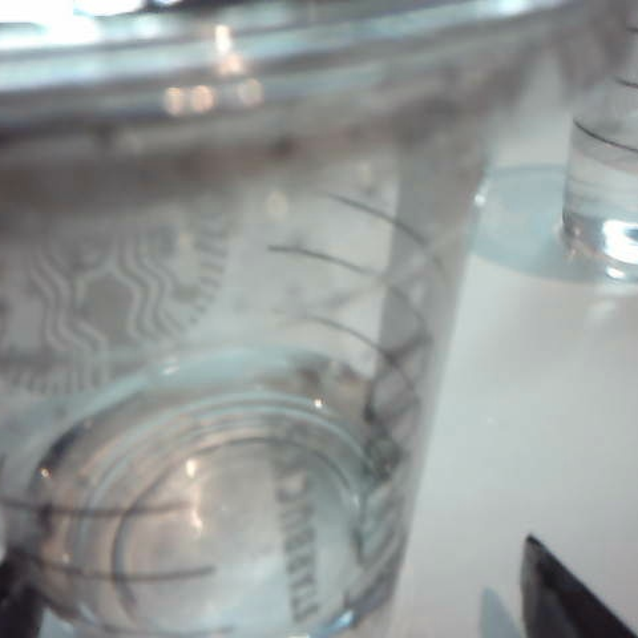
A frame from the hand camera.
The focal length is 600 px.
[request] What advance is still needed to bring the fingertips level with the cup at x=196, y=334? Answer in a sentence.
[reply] Depth-wise, along the approach, the cup at x=196, y=334 lies in front of the fingers by 0.110 m.
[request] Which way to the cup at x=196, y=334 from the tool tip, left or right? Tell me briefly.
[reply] The cup at x=196, y=334 lies to the gripper's left.
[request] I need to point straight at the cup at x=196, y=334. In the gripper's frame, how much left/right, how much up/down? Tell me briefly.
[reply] The gripper should go 0.040 m left and 0.023 m down.
